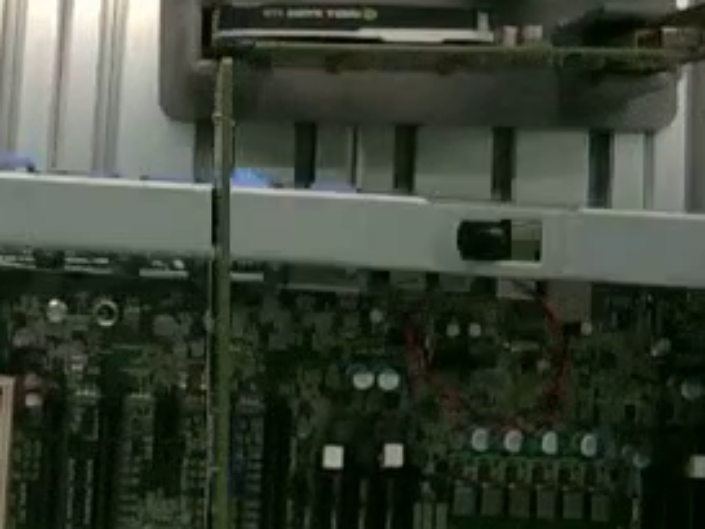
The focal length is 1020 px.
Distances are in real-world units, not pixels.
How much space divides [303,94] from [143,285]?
0.098 metres

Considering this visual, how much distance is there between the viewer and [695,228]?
0.832 ft

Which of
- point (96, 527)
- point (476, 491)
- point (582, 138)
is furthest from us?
point (582, 138)

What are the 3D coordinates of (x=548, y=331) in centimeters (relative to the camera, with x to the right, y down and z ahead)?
(7.2, 2.5, 40.5)

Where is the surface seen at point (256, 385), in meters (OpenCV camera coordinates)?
(-0.036, 0.045, 0.381)

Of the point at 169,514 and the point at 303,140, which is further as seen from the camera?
the point at 303,140

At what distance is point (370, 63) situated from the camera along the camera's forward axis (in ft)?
1.165

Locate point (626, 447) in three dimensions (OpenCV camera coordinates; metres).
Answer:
(0.101, 0.069, 0.410)

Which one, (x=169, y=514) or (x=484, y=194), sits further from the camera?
(x=484, y=194)

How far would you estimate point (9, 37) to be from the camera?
380 millimetres

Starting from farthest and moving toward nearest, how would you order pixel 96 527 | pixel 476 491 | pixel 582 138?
pixel 582 138 > pixel 476 491 > pixel 96 527

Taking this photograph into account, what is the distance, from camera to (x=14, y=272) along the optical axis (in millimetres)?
363

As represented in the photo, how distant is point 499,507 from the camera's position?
396 mm

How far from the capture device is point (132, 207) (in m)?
0.226

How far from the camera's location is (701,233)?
25.4 cm

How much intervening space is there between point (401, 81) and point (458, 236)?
17.7cm

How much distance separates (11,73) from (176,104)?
0.066 m

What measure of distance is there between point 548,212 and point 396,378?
149 millimetres

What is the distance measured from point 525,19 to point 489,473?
17.8 centimetres

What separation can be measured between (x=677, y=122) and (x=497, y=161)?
3.05 inches

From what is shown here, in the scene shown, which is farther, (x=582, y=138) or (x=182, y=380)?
(x=582, y=138)

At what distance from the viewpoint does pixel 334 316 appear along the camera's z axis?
1.273 feet

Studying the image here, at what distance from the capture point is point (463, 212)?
0.796 ft
